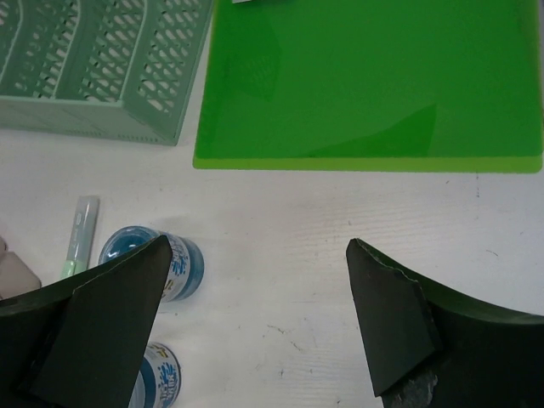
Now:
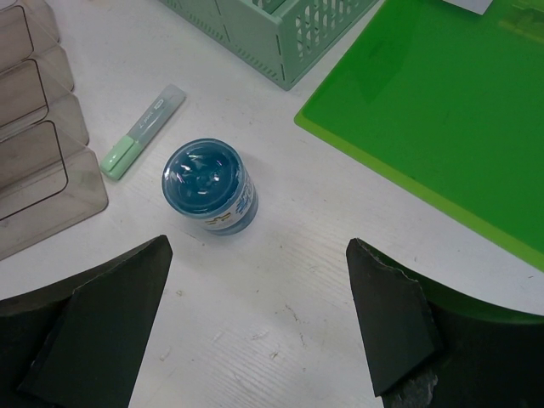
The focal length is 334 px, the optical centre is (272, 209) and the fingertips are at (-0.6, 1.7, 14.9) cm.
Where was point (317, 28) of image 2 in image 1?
[164, 83]
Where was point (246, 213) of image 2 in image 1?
[191, 269]
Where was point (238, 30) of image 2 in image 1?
[103, 123]
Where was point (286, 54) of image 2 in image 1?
[149, 121]
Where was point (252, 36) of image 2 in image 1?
[116, 123]
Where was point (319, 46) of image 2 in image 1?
[178, 94]
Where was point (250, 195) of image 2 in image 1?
[183, 254]
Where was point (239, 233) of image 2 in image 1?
[199, 287]
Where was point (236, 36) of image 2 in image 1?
[107, 128]
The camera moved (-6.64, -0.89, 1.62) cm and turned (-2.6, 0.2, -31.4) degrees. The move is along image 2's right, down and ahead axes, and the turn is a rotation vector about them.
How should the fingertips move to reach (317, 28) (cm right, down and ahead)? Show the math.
In image 1: (164, 83)
Lens distortion: small
Corrected for the turn = (164, 83) rotated by (2.6, -0.2, 31.4) degrees = (248, 27)
Shift in x = 248 − 317 = -69 px
Pixels from centre = 248 − 272 = -24 px
Depth = (focal length × move right − pixels from centre × move ahead) / shift = (334 × (-6.64) − (-24) × 1.62) / (-69) = (-2217.76 − (-38.88)) / (-69) = -2178.88 / (-69) = 31.6 cm
Right of the camera ≈ 4.3 cm
Down from the camera ≈ -17.3 cm
Offset = (right, down, depth) − fingertips = (4.3, -17.3, 31.6) − (-0.6, 1.7, 14.9) = (4.9, -19.0, 16.7) cm
Between the fingers? no
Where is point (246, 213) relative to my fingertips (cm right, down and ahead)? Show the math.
In image 1: (191, 269)
Lens distortion: small
Corrected for the turn = (191, 269) rotated by (2.6, -0.2, 31.4) degrees = (175, 203)
Shift in x = 175 − 246 = -71 px
Pixels from centre = 175 − 272 = -97 px
Depth = (focal length × move right − pixels from centre × move ahead) / shift = (334 × (-6.64) − (-97) × 1.62) / (-71) = (-2217.76 − (-157.14)) / (-71) = -2060.62 / (-71) = 29.0 cm
Right of the camera = (x − centre x) × depth / focal length = (246 − 272) × 29.0 / 334 = -2.3 cm
Down from the camera = (y − centre y) × depth / focal length = (213 − 209) × 29.0 / 334 = 0.3 cm
Offset = (right, down, depth) − fingertips = (-2.3, 0.3, 29.0) − (-0.6, 1.7, 14.9) = (-1.7, -1.4, 14.1) cm
Between the fingers? no
